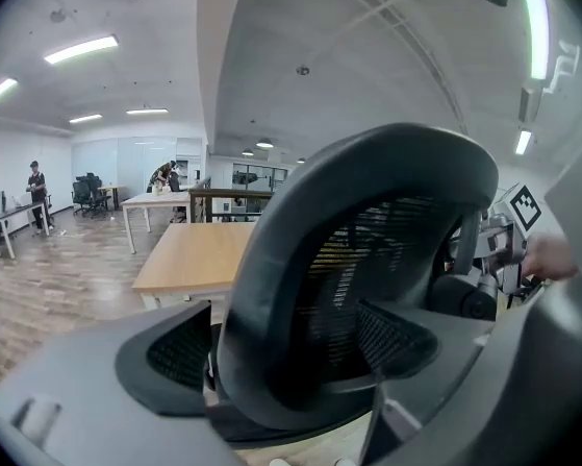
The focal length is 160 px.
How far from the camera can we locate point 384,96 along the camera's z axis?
2.65 meters

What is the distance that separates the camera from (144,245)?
6.930 feet

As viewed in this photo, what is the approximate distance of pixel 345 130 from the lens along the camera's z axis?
16.288 feet

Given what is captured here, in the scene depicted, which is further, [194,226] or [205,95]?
[205,95]

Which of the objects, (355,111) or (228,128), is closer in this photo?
(355,111)

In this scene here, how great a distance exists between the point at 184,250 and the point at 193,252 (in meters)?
0.06

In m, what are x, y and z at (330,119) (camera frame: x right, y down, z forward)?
(1.290, -3.637, 4.295)

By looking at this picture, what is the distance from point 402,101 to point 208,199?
4633 mm

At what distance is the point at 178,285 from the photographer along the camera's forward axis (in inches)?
20.42

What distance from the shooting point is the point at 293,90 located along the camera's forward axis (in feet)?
9.85

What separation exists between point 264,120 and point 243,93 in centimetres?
163.8

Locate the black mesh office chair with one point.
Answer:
(361, 274)

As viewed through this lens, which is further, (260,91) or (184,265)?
(260,91)

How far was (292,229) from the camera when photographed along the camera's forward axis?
3.03 inches

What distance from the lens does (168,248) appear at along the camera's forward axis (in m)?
0.74

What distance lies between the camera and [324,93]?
9.890ft

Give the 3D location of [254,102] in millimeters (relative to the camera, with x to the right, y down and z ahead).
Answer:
(-1022, -3700, 3606)

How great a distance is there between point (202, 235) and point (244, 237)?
0.957 feet
